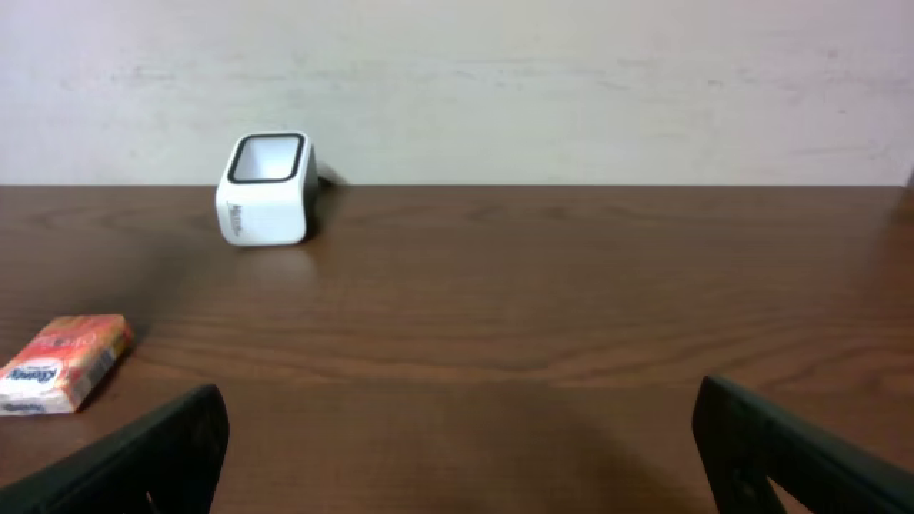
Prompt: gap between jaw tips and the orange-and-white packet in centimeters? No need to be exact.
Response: 33 centimeters

